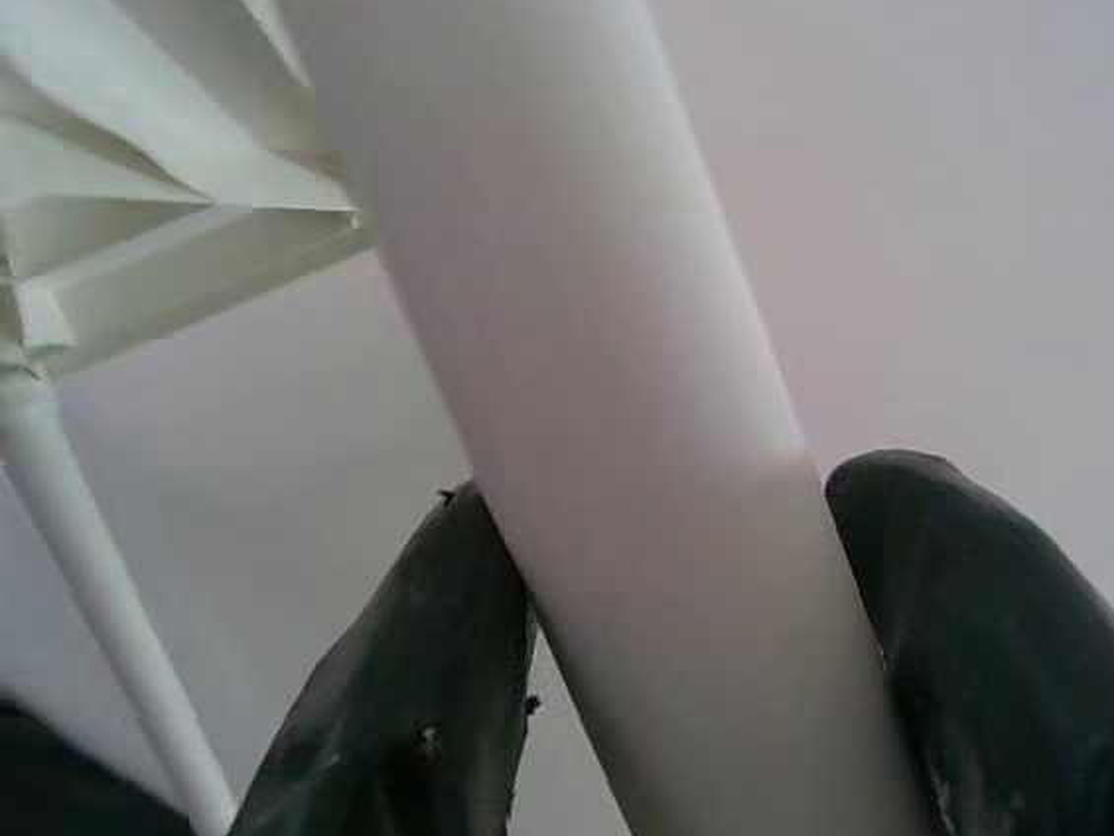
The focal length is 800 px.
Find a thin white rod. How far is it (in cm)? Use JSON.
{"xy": [505, 119], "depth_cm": 6.6}
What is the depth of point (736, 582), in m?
0.071
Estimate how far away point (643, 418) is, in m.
0.069
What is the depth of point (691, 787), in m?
0.074
